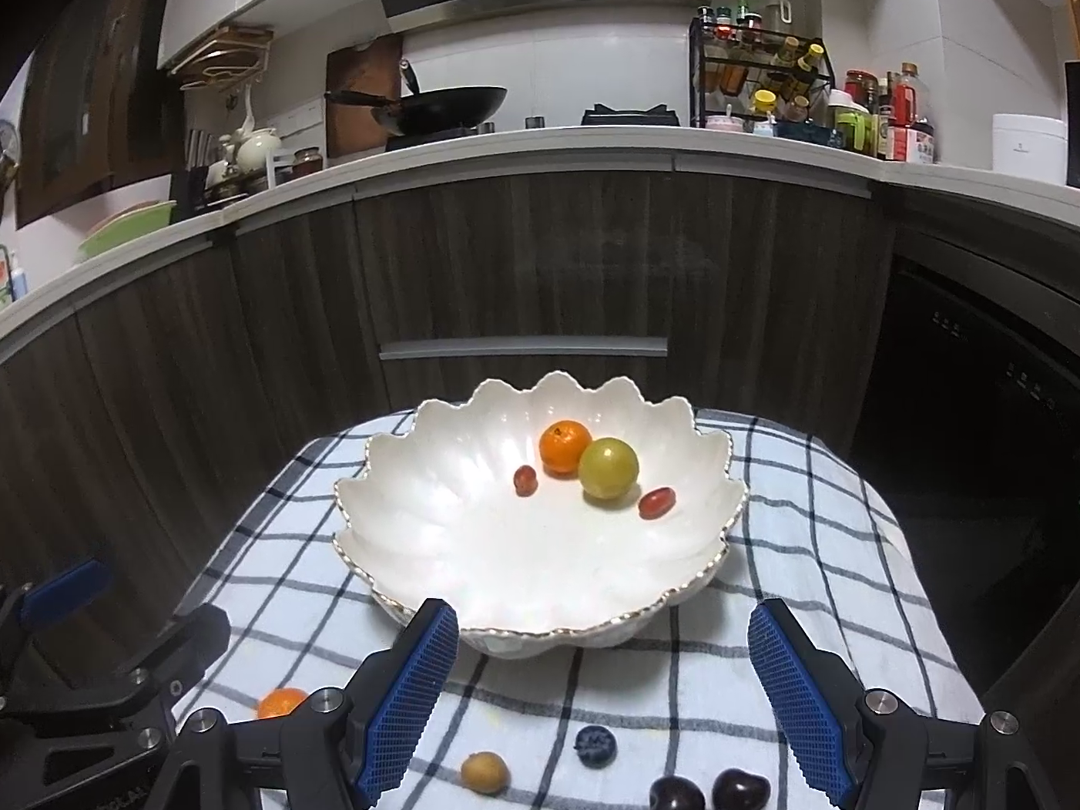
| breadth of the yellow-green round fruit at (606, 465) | 4.9 cm. |
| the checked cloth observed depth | 24.8 cm. |
